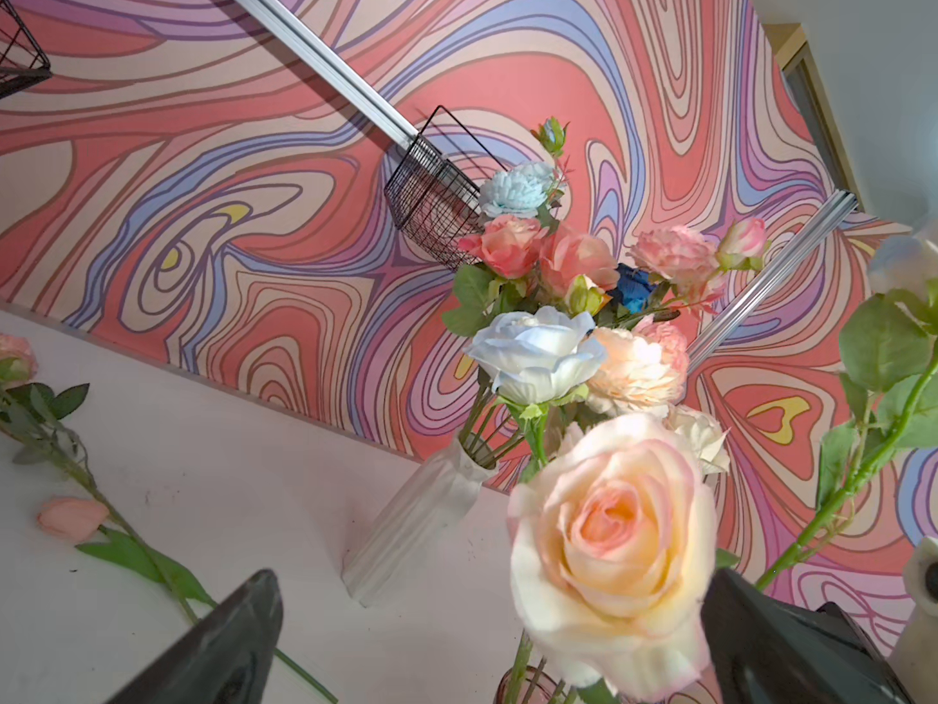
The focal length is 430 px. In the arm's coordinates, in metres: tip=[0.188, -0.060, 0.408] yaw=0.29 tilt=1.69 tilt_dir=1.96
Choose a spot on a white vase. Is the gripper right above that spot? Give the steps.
White vase: pixel (419, 513)
Spot straight below the gripper: below the picture
Offset right in the picture ≈ 0.100 m
Offset up in the picture ≈ 0.360 m
Picture right, in the arm's axes = (cos(yaw), sin(yaw)) = (cos(0.29), sin(0.29)) = (0.958, 0.286)
Picture up, in the arm's axes = (-sin(yaw), cos(yaw)) = (-0.286, 0.958)
Move = offset right × picture right + offset up × picture up = 0.100 × (0.958, 0.286) + 0.360 × (-0.286, 0.958) = (-0.007, 0.373) m
Goal = tip + move = (0.188, -0.060) + (-0.007, 0.373) = (0.181, 0.313) m
Distance to move = √((-0.007)² + 0.373²) = 0.373 m
Lined up (within 0.02 m)? 0.373 ≥ 0.02, so no
